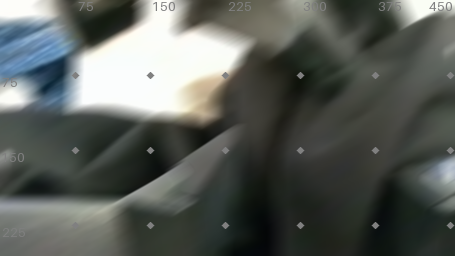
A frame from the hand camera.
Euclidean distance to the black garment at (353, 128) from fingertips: 1.2 inches
